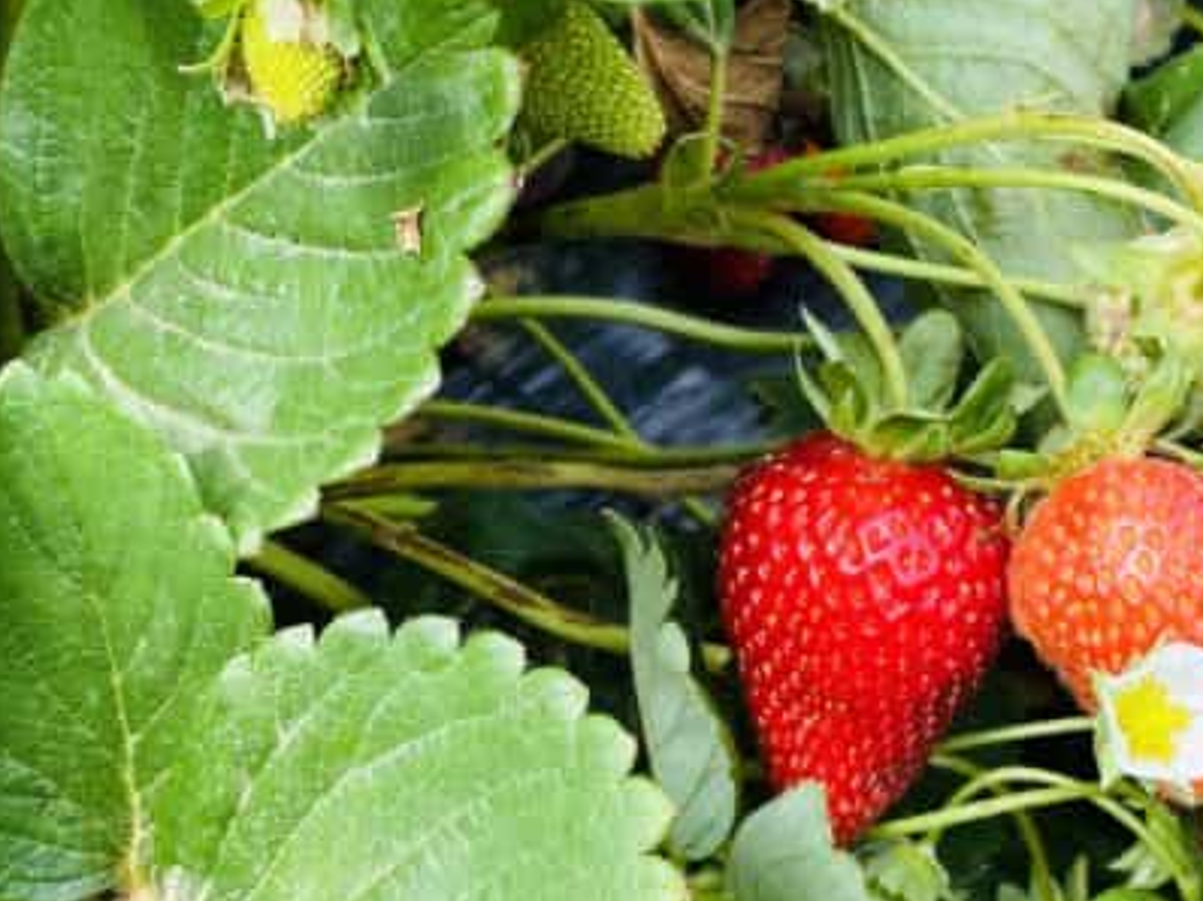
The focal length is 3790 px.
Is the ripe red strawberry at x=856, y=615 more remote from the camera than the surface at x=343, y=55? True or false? true
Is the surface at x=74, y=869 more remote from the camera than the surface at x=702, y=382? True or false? false
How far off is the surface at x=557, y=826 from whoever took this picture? about 32.6 cm
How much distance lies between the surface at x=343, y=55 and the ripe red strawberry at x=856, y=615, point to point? about 8.5 cm
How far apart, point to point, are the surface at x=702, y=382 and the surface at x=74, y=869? about 17.5 cm
